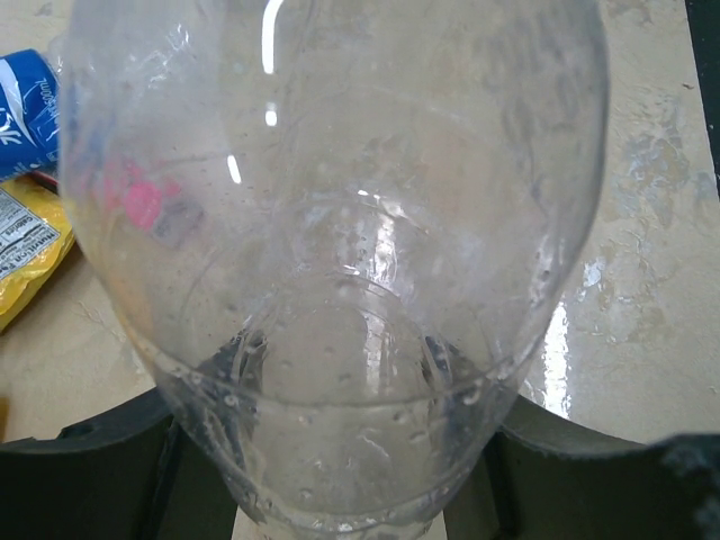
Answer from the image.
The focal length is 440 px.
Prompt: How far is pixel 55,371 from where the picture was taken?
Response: 28 cm

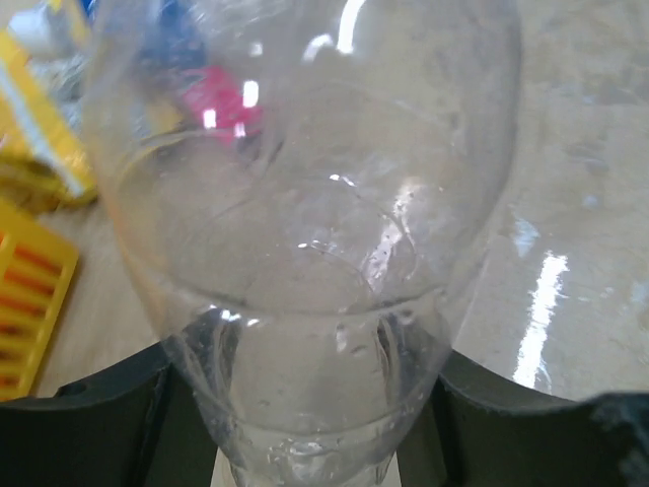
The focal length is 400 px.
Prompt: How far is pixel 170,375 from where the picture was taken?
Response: 9 cm

